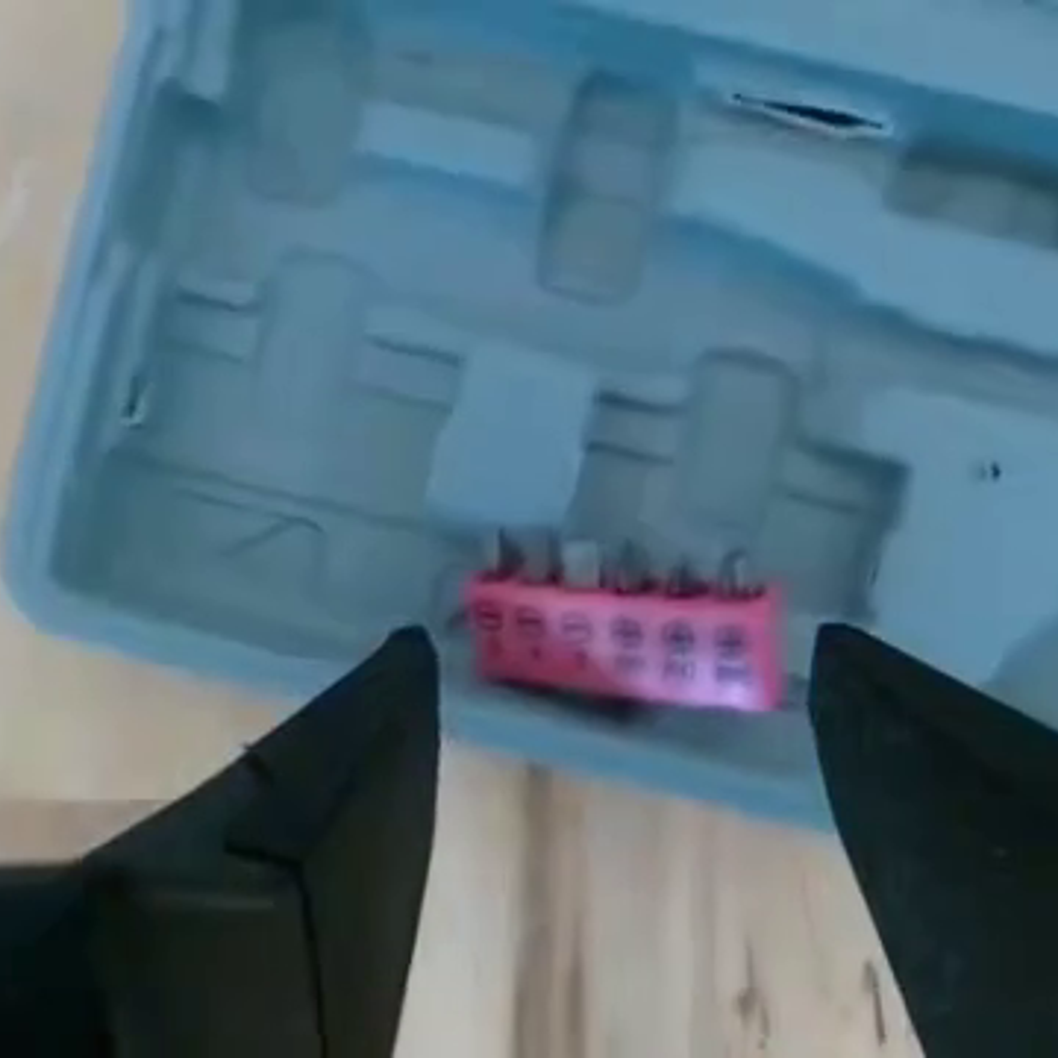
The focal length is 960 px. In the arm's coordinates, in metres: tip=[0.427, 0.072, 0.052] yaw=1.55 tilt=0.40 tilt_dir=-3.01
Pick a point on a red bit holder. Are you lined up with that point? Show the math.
Red bit holder: pixel (653, 648)
Where the gripper would land: (633, 663)
Error right in the image ≈ 0.003 m
Error up in the image ≈ 0.003 m
Image right, in the arm's axes = (cos(yaw), sin(yaw)) = (cos(1.55), sin(1.55)) = (0.021, 1.000)
Image up, in the arm's axes = (-sin(yaw), cos(yaw)) = (-1.000, 0.021)
Move = error right × image right + error up × image up = 0.003 × (0.021, 1.000) + 0.003 × (-1.000, 0.021) = (-0.003, 0.003) m
New position = tip + move = (0.427, 0.072) + (-0.003, 0.003) = (0.424, 0.075) m
Length of the move = √((-0.003)² + 0.003²) = 0.004 m
Lined up (within 0.02 m)? 0.004 < 0.02, so yes
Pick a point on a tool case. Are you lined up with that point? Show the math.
Tool case: pixel (915, 295)
Where the gripper would land: (633, 663)
Error right in the image ≈ 0.044 m
Error up in the image ≈ 0.057 m
Image right, in the arm's axes = (cos(yaw), sin(yaw)) = (cos(1.55), sin(1.55)) = (0.021, 1.000)
Image up, in the arm's axes = (-sin(yaw), cos(yaw)) = (-1.000, 0.021)
Move = error right × image right + error up × image up = 0.044 × (0.021, 1.000) + 0.057 × (-1.000, 0.021) = (-0.056, 0.045) m
New position = tip + move = (0.427, 0.072) + (-0.056, 0.045) = (0.371, 0.117) m
Length of the move = √((-0.056)² + 0.045²) = 0.072 m
Lined up (within 0.02 m)? 0.072 ≥ 0.02, so no
